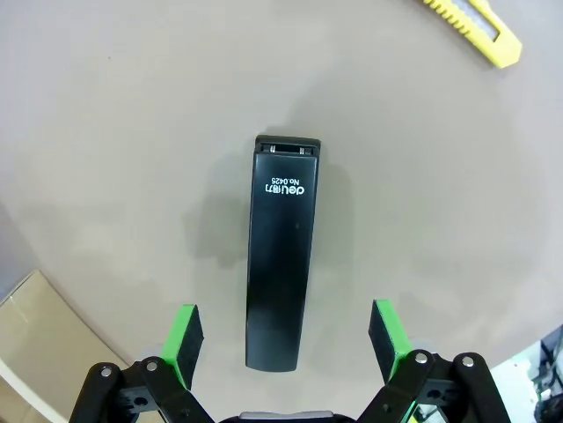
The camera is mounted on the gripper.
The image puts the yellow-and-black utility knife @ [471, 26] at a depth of 11.9 centimetres.
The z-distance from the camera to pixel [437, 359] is 9.2 centimetres.
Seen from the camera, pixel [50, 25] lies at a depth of 12.8 centimetres.
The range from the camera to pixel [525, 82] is 13.4 centimetres.
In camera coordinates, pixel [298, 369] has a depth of 23.0 centimetres.
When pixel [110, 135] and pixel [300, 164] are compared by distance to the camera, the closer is pixel [300, 164].
